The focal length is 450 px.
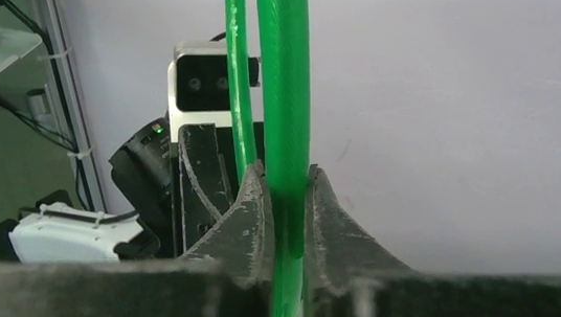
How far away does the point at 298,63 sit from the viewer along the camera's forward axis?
0.334 ft

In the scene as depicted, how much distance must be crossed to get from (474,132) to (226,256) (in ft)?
2.153

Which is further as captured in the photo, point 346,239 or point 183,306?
point 346,239

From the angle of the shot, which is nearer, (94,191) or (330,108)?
(330,108)

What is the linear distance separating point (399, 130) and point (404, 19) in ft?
0.550

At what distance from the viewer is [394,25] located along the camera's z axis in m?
0.593

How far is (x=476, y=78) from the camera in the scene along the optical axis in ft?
2.034

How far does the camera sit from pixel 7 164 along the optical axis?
77.0 cm

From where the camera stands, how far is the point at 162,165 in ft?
1.119

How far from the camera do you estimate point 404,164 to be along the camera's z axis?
2.302ft

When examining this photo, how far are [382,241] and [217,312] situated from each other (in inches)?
30.69

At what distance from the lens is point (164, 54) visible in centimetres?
63.9

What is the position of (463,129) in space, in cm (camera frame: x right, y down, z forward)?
(27.3, -4.4, 66.1)

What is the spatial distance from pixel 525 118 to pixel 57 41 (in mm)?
674

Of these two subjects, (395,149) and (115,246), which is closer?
(115,246)

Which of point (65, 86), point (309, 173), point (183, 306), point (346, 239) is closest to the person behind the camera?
point (183, 306)

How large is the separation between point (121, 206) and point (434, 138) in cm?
52.8

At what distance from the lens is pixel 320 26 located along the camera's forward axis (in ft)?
1.980

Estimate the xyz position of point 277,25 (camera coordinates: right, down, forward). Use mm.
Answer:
(-1, -29, 98)

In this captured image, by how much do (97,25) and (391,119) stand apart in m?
0.443

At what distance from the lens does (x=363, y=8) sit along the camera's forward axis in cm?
58.6

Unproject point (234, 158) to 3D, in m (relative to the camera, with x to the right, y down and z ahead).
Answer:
(-0.026, 0.000, 0.263)

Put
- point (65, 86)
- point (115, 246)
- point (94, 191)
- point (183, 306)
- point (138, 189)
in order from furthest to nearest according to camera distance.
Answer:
point (94, 191) > point (65, 86) > point (115, 246) > point (138, 189) > point (183, 306)
